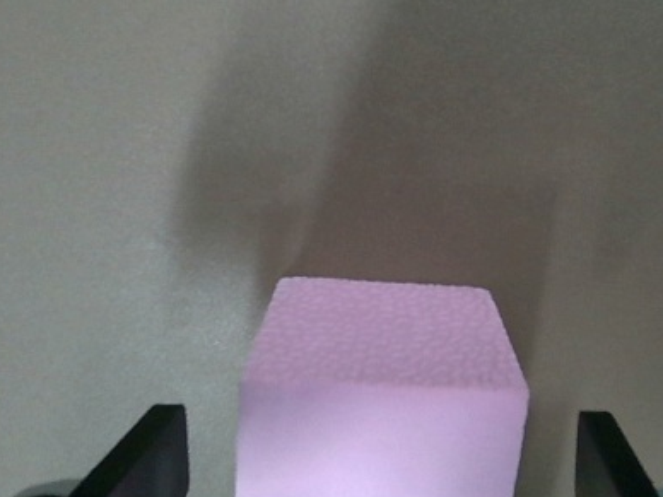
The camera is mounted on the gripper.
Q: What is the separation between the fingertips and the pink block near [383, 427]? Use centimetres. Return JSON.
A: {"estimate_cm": 3.2}
